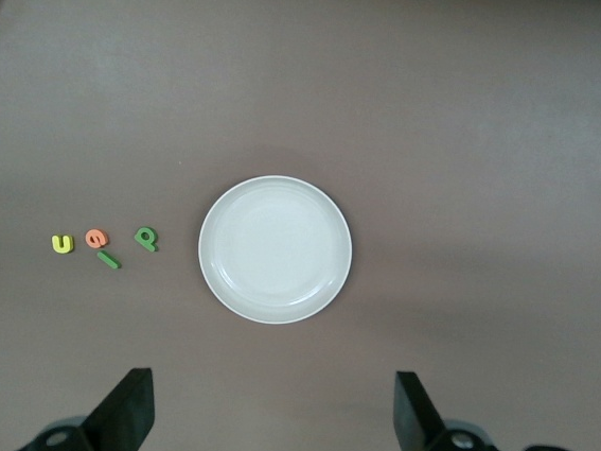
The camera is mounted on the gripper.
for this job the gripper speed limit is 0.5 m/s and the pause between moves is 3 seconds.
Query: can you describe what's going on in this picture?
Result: a round white plate sits empty on a plain greyish-brown surface, with four small colourful letter-shaped pieces to its left. one is yellow, one is orange and two are green. two dark gripper fingers poke in from the bottom edge.
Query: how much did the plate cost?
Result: can't tell from the photo
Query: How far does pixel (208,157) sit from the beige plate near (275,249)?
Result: Around 0.149 m, point to point.
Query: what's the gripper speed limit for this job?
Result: 0.5 m/s
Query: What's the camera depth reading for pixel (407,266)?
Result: Looks like 0.556 m.
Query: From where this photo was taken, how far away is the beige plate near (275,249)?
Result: Somewhere near 0.551 m.
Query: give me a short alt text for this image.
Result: an empty white plate and a few colourful toy letters on a plain surface, seen from above a robot gripper.
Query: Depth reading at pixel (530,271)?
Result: It's roughly 0.554 m from the lens.
